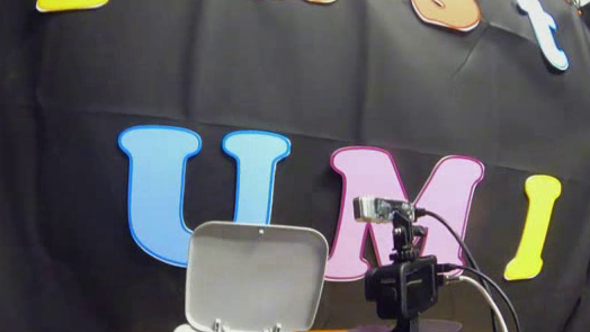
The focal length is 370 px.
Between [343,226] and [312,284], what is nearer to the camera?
[312,284]

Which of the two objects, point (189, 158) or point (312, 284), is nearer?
point (312, 284)

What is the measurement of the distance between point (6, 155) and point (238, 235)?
1.858 ft

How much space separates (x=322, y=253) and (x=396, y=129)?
368mm

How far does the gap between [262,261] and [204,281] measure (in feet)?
0.297

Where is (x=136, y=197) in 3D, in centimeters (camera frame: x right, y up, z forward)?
(-30.8, -7.1, 65.5)

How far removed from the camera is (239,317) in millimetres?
492

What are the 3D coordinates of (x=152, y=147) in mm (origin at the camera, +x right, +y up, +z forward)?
(-274, 41, 657)

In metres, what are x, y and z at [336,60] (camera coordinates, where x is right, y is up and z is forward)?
(0.094, 0.246, 0.721)

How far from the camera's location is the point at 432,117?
743mm

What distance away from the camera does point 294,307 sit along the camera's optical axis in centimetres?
50.1

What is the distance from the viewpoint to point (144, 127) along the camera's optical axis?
2.147ft

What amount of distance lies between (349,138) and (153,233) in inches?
17.60

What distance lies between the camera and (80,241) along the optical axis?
652 millimetres

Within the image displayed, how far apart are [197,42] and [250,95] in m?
0.168

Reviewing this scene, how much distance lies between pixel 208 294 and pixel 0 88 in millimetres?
664

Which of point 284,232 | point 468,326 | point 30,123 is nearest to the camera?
point 284,232

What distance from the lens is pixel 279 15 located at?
712 millimetres

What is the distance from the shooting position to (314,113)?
2.337 feet

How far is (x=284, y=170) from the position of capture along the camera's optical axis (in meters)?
0.705

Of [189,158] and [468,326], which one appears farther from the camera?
[468,326]

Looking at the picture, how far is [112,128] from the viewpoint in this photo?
2.117 ft

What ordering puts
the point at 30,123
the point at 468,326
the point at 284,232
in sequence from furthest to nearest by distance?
the point at 468,326 → the point at 30,123 → the point at 284,232
